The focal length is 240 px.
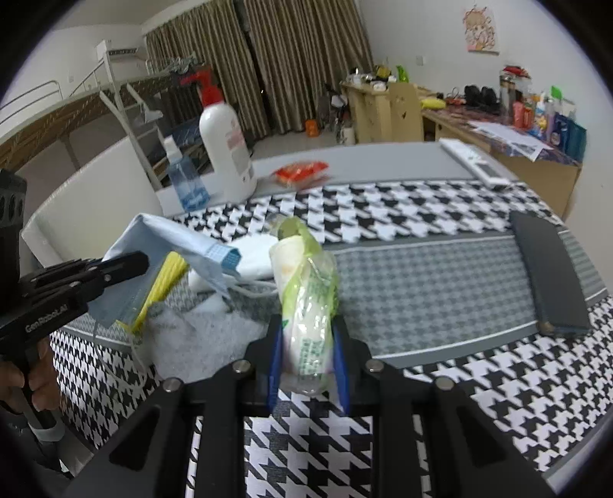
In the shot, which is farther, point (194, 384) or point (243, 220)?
point (243, 220)

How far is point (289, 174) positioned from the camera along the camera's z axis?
318 mm

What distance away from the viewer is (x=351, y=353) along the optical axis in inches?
3.46

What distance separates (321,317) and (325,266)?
25 mm

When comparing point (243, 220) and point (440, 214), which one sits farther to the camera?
point (243, 220)

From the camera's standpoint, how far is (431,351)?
0.14 m

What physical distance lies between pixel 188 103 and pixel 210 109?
397.6cm

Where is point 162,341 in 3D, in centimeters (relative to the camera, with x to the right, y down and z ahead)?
(-11.0, 6.2, 14.7)

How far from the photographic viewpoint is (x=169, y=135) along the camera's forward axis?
2.71 meters

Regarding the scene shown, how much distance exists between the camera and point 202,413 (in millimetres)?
65

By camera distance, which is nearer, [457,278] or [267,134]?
[457,278]

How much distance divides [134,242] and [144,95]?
3.65 m

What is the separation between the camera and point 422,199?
0.26m

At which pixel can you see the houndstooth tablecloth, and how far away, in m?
[422,215], 0.237 m

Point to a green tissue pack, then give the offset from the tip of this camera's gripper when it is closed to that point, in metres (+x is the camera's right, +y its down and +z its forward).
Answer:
[307, 303], offset (-0.001, -0.017, -0.021)

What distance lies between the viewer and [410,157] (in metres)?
0.35

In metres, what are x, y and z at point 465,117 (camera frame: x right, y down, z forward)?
(0.576, -0.524, 0.588)

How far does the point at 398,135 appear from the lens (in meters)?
1.03

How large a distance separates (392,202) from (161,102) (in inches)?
171.99
